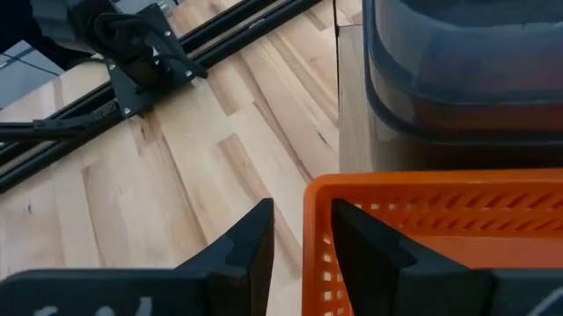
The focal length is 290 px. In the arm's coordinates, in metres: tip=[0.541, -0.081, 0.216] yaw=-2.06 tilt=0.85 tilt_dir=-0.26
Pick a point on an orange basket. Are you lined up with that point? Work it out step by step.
Orange basket: at (484, 215)
Where the gripper would land if it went straight down: (307, 208)
Offset right in the image ~ 0.074 m
Offset up in the image ~ 0.002 m
Image right, in the arm's axes = (cos(yaw), sin(yaw)) = (cos(-2.06), sin(-2.06)) = (-0.470, -0.883)
Image up, in the arm's axes = (-sin(yaw), cos(yaw)) = (0.883, -0.470)
Move = offset right * image right + offset up * image up = 0.074 * (-0.470, -0.883) + 0.002 * (0.883, -0.470) = (-0.033, -0.066) m
New position = tip + move = (0.541, -0.081) + (-0.033, -0.066) = (0.508, -0.147) m
Length of the move = sqrt((-0.033)**2 + (-0.066)**2) = 0.074 m
Lined up (within 0.02 m)? 0.074 >= 0.02, so no
